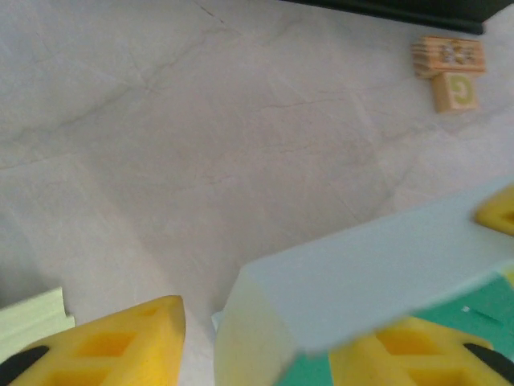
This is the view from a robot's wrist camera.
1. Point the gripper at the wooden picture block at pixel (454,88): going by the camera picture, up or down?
up
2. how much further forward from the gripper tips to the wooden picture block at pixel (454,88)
19.1cm
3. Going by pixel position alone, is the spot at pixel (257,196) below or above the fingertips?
above
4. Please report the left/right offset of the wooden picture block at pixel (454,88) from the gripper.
right 16.0cm
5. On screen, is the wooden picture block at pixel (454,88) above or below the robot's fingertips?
above
